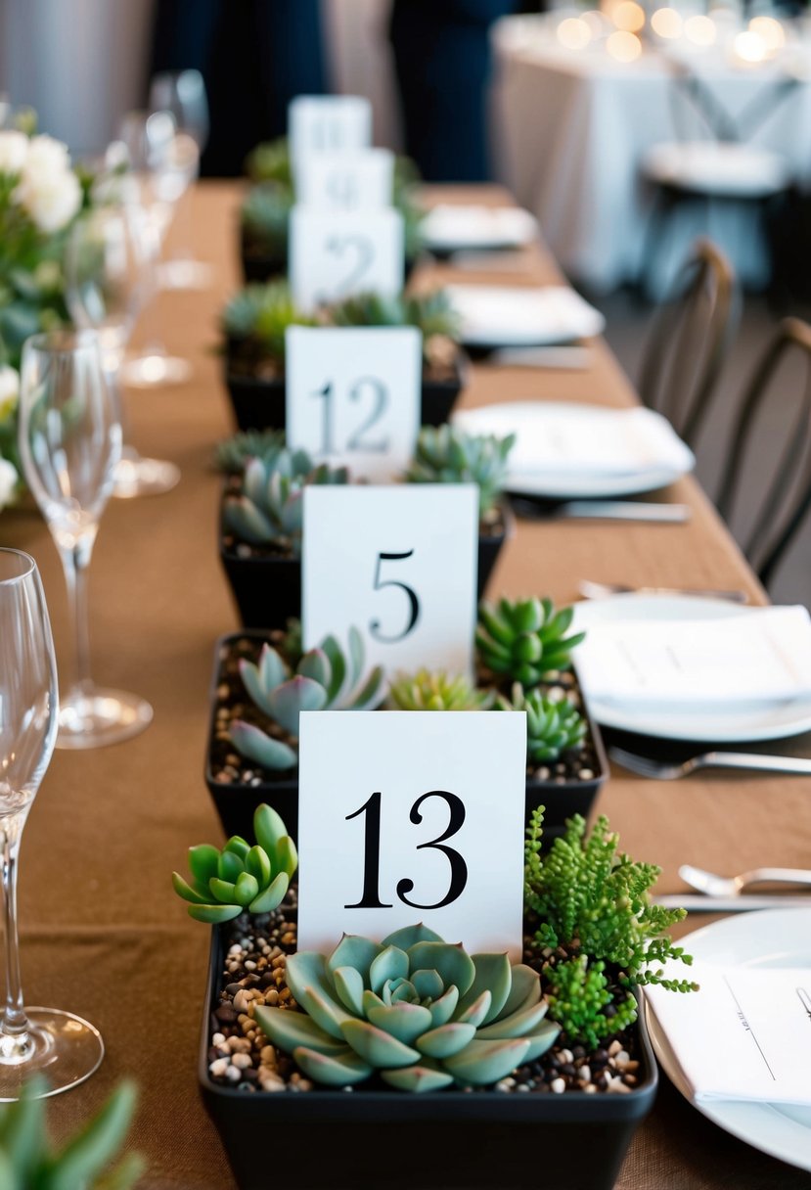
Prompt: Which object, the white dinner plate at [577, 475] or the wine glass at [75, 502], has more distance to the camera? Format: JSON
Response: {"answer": "white dinner plate"}

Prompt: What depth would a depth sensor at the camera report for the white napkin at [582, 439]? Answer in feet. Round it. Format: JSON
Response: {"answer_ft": 6}

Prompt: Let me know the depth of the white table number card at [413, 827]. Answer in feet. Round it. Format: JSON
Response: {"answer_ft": 3}

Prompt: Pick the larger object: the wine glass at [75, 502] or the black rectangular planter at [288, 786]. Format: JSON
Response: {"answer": "wine glass"}

